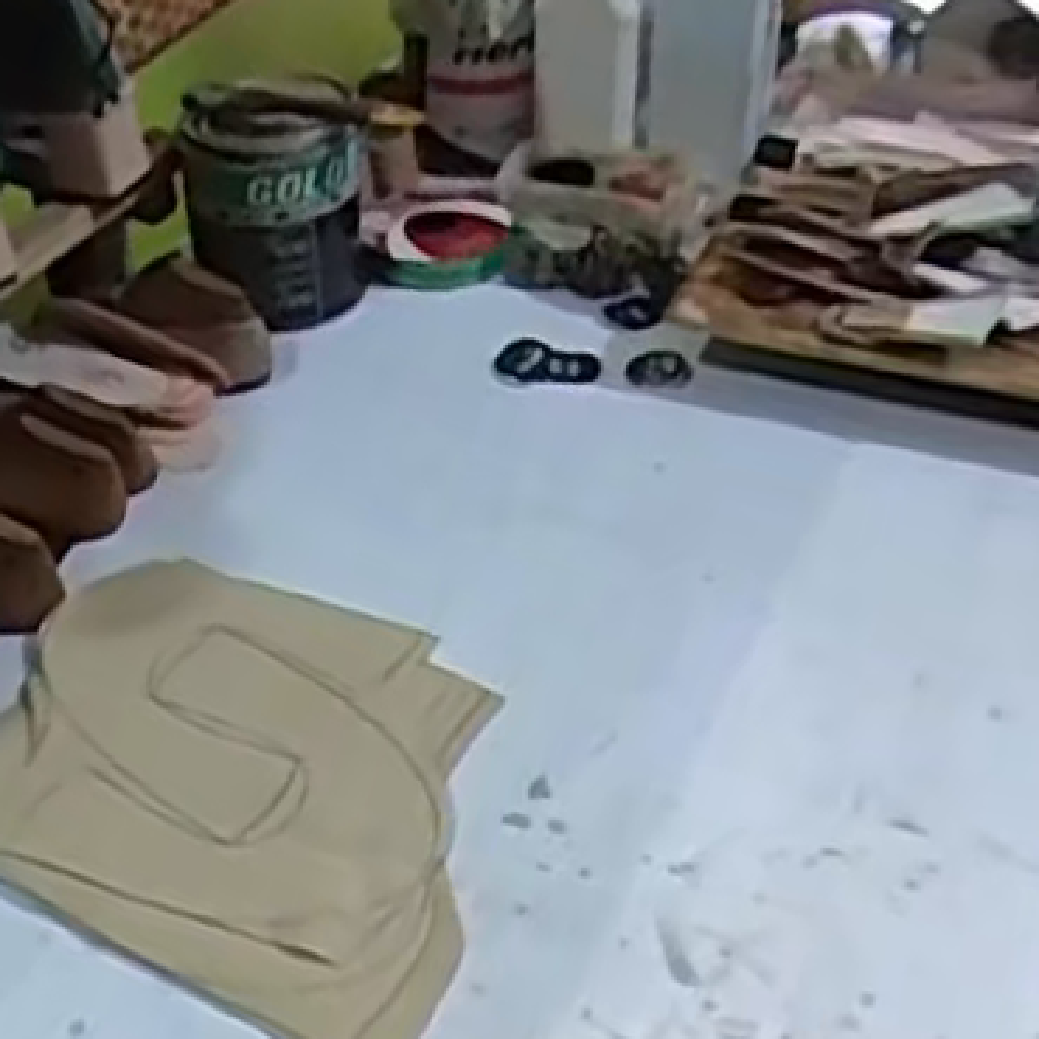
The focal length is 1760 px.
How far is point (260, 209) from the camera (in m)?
1.04
